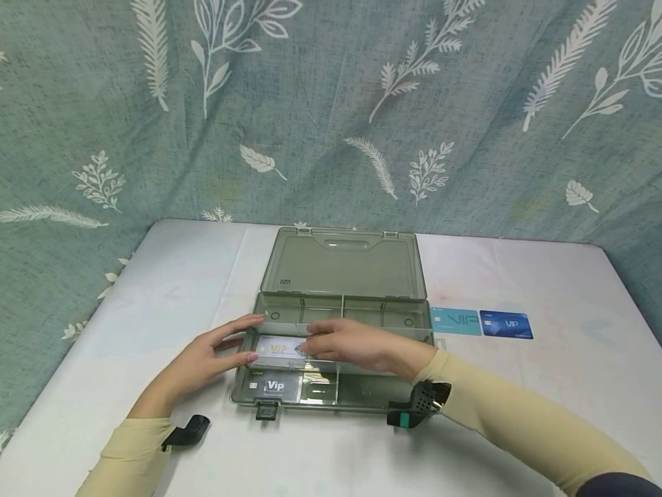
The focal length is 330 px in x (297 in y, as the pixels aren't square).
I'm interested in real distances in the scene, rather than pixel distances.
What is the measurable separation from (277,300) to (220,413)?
0.693 ft

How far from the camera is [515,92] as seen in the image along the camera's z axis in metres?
0.50

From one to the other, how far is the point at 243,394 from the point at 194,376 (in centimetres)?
9.0

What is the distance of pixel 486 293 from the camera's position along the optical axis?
2.078 feet

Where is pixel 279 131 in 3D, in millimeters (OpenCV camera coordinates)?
(-89, -225, 584)

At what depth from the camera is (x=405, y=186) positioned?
655mm

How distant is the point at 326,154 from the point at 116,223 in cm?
41.2

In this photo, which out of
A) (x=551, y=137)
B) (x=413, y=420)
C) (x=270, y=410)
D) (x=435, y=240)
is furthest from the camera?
(x=435, y=240)

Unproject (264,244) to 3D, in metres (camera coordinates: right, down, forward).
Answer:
(-0.143, -0.009, 0.725)

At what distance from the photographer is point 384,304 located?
59.3cm

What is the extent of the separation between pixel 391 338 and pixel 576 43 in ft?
1.67

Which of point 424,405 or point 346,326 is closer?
point 424,405

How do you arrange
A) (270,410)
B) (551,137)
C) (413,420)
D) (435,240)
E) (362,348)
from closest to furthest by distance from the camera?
1. (413,420)
2. (362,348)
3. (270,410)
4. (551,137)
5. (435,240)

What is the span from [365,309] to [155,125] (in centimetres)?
49.5

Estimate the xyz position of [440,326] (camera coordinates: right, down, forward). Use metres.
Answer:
(0.197, 0.155, 0.590)

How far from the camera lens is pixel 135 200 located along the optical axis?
0.67 meters

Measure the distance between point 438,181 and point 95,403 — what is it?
2.278 ft

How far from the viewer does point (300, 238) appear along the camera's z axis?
729 millimetres

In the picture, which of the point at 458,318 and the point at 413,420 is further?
the point at 458,318

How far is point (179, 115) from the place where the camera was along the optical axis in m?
0.55

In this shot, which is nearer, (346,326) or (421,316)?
(346,326)

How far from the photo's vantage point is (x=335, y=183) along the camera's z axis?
662 mm

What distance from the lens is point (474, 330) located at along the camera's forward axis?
0.58 m
